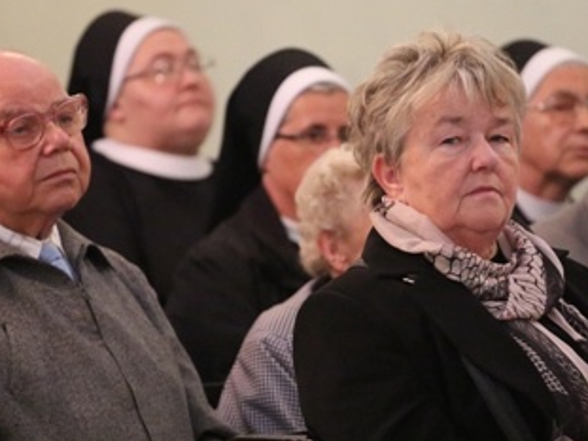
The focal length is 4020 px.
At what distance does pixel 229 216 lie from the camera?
12510mm

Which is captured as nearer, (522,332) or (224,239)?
(522,332)

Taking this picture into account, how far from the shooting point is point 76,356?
799cm

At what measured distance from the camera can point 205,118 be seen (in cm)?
1352

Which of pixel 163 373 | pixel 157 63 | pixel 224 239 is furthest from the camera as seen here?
pixel 157 63

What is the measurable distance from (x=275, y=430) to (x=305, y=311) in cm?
172

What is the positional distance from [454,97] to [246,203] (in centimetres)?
461

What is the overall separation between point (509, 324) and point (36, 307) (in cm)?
115

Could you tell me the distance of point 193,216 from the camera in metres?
13.3

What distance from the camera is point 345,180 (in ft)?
31.7

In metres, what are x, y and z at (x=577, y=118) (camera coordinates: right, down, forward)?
(0.92, -0.33, 13.05)

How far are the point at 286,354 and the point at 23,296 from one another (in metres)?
1.14

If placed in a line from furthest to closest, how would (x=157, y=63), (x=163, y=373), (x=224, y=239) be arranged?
(x=157, y=63) → (x=224, y=239) → (x=163, y=373)

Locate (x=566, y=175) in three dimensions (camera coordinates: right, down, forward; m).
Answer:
(0.88, -0.15, 12.98)

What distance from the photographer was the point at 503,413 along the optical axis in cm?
710

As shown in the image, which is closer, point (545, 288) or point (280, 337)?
point (545, 288)

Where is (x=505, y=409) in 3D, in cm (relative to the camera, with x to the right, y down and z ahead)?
(37, 33, 711)

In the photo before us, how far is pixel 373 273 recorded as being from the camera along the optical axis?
738cm

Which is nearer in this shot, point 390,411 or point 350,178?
point 390,411

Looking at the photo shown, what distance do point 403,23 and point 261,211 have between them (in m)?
2.85

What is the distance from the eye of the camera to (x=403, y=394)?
7048 mm

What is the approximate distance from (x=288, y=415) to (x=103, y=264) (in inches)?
25.4

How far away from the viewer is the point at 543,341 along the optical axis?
289 inches
